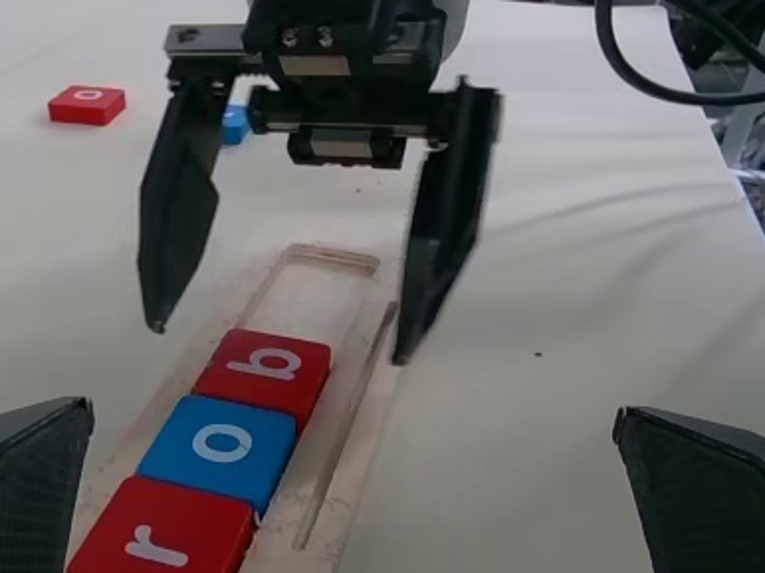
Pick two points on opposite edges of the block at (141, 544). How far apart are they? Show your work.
Physical span ~ 3.4 cm
Edge pixels: (92, 529), (234, 572)
Span in pixels = sqrt((234 - 92)**2 + (572 - 529)**2) = 148 px
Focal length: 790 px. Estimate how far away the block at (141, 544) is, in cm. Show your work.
Depth = focal length * physical span / span in pixels = 790 * 3.4 / 148 = 18.1 cm
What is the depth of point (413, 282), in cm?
20.0
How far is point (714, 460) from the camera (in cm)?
8.0
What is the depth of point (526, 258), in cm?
32.5
